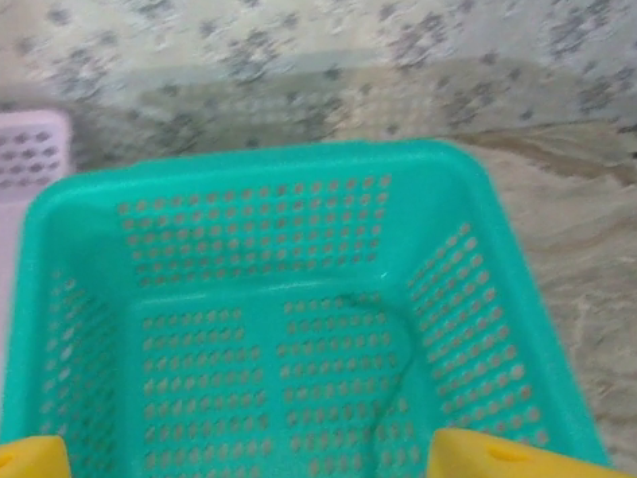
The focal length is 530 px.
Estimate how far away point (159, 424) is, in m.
0.33
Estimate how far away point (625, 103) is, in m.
0.44
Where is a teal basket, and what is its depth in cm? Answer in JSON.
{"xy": [251, 331], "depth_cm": 36.1}
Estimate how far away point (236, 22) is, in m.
0.33
